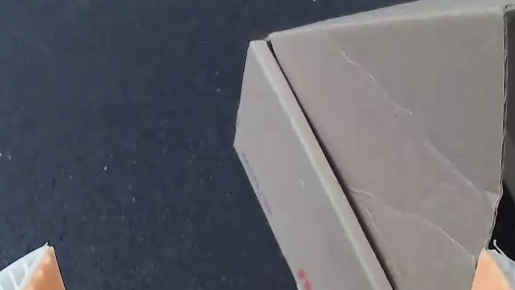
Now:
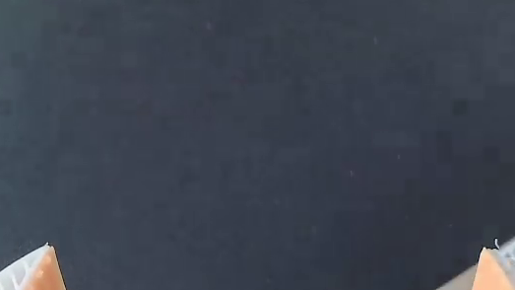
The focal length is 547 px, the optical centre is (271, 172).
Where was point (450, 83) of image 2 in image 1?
out of view
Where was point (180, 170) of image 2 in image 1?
out of view
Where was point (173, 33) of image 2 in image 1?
out of view
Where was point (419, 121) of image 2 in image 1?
out of view
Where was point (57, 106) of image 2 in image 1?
out of view
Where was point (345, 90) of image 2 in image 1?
out of view
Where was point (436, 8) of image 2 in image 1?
out of view
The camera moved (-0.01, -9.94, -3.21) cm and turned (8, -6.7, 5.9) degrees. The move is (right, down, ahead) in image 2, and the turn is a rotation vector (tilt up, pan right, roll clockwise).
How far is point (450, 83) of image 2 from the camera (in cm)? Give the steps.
In image 1: out of view, so can't triangulate
Estimated depth: about 44.8 cm
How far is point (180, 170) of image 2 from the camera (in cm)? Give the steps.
In image 1: out of view, so can't triangulate
Estimated depth: about 41.1 cm
